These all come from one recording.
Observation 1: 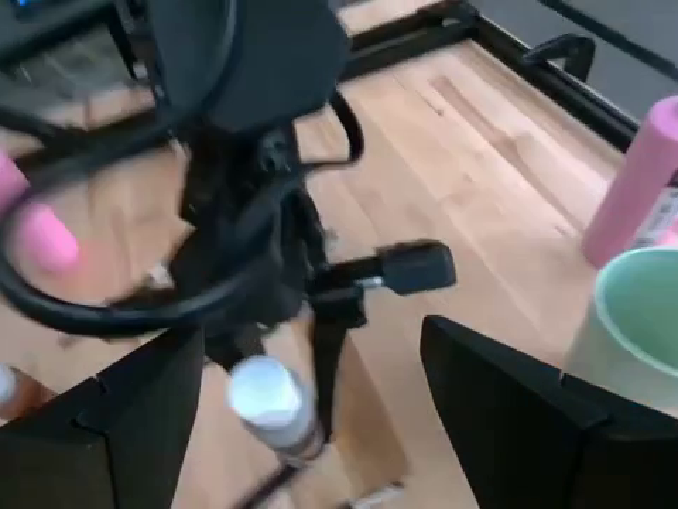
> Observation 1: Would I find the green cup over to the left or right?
Right.
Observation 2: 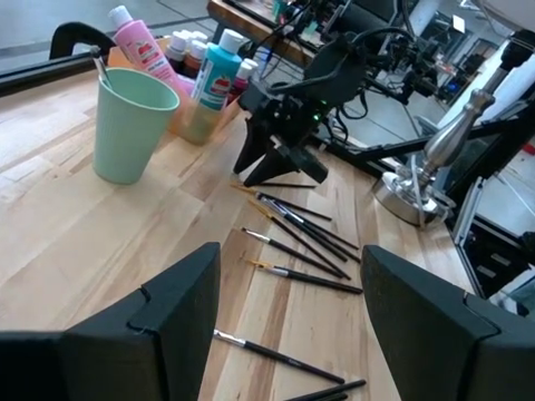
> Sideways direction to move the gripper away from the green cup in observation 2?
Right.
